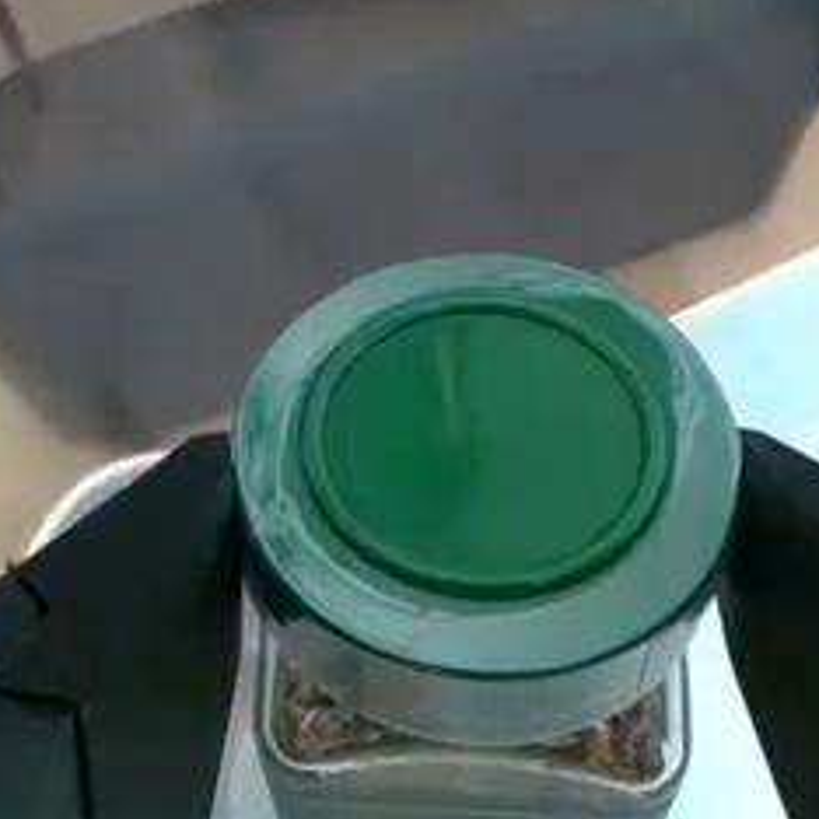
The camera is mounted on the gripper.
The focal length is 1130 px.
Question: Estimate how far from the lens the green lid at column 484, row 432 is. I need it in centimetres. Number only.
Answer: 9.6

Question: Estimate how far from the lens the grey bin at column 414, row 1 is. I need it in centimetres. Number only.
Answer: 29.8

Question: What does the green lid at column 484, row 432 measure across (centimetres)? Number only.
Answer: 3.0

